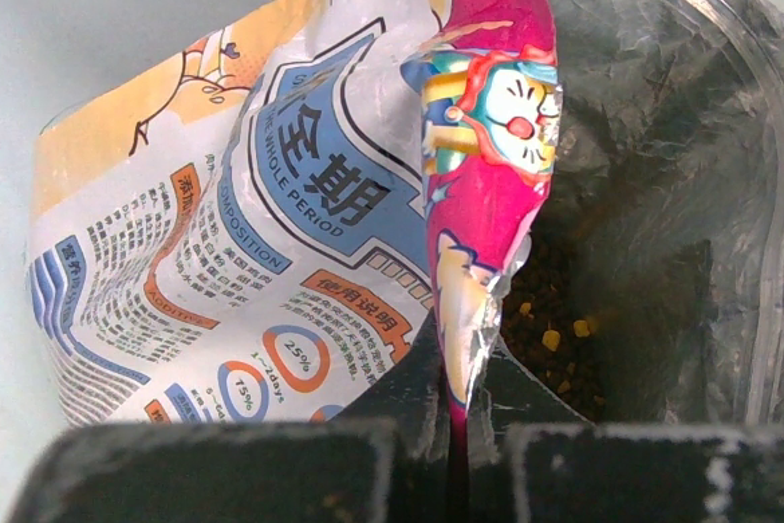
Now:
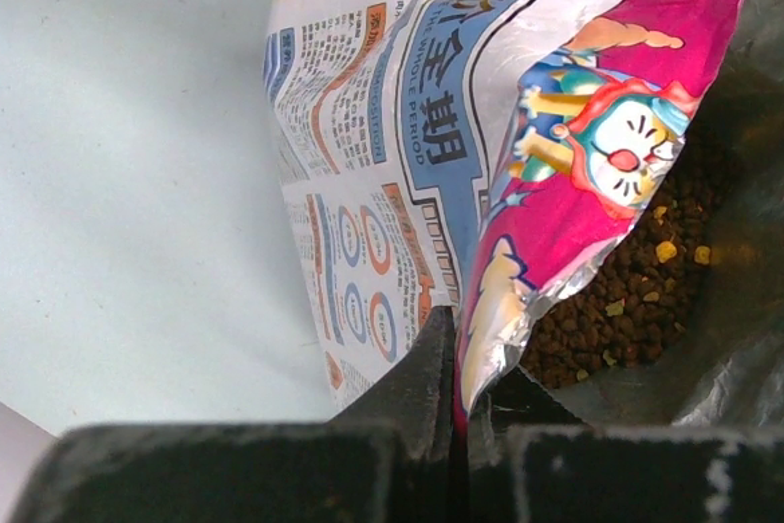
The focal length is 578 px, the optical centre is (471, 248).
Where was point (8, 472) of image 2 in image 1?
out of view
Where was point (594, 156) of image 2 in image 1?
moved
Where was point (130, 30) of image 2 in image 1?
[73, 68]
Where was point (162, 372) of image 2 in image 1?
out of view
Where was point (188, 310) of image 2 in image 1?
[31, 409]
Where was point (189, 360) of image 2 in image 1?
[10, 470]
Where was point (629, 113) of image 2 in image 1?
moved
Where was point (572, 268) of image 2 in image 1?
moved
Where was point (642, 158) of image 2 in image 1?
moved
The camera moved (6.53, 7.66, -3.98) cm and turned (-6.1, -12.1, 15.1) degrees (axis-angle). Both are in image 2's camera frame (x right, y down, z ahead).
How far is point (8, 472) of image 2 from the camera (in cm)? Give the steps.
Same point in image 1: out of view, so can't triangulate
Estimated depth ≈ 57.3 cm
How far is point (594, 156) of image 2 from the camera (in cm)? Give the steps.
Same point in image 1: it moved, so can't triangulate
Estimated depth ≈ 10.6 cm
